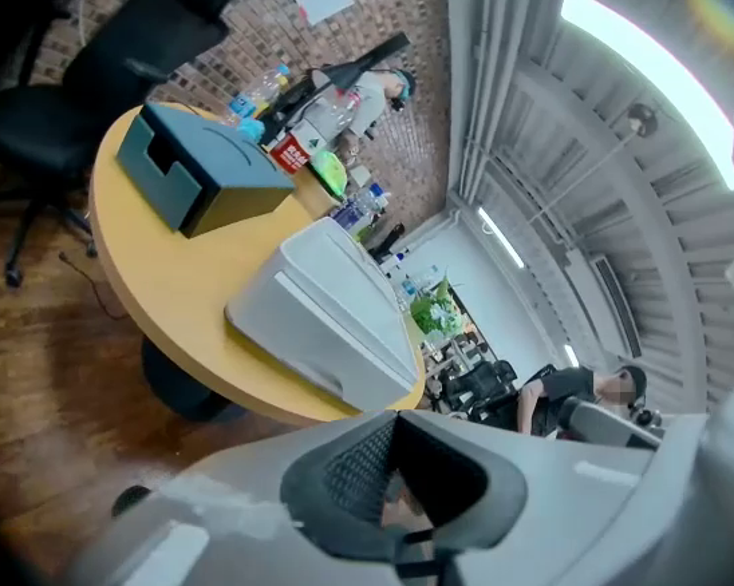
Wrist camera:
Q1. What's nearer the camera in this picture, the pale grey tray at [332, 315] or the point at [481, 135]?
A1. The pale grey tray at [332, 315]

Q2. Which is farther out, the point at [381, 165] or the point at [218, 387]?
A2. The point at [381, 165]

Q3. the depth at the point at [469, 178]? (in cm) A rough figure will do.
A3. 268 centimeters

